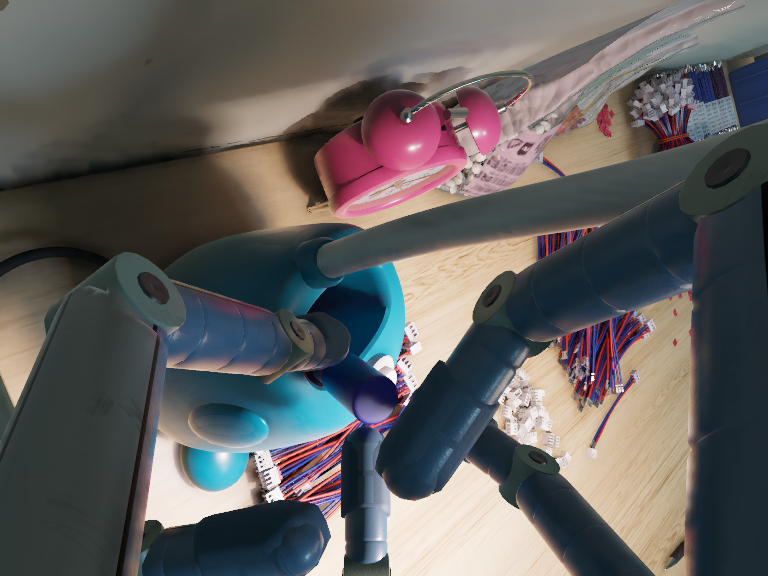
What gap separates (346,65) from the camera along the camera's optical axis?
239 mm

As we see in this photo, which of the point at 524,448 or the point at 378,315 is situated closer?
the point at 524,448

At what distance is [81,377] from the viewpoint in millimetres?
61

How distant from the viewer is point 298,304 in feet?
0.609

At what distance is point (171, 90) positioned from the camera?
199 millimetres

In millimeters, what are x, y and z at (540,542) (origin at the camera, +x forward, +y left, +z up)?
(459, -128, -209)

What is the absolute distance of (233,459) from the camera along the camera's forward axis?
0.280 meters

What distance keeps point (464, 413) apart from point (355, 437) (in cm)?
7.5

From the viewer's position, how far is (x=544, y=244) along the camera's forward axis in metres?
0.498

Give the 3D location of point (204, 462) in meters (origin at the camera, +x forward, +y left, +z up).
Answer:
(0.273, 0.087, -0.085)

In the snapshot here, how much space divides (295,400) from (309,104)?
0.163 m

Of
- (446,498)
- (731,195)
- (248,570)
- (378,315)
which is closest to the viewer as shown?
(731,195)

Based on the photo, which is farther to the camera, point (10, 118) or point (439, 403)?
point (10, 118)

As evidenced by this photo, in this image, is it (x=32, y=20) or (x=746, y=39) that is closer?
(x=32, y=20)

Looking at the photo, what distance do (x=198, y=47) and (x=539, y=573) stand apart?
1.490 feet

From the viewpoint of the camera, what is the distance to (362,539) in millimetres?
157

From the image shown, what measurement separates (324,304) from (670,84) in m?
0.543

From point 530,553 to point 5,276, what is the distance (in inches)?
16.20

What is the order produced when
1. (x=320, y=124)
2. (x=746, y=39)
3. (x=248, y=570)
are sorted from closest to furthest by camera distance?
1. (x=248, y=570)
2. (x=320, y=124)
3. (x=746, y=39)

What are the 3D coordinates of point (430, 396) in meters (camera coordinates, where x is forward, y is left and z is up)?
(0.106, -0.009, -0.020)

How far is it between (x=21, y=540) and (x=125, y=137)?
8.91 inches

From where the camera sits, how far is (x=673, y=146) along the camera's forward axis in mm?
631

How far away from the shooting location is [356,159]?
28.8 centimetres
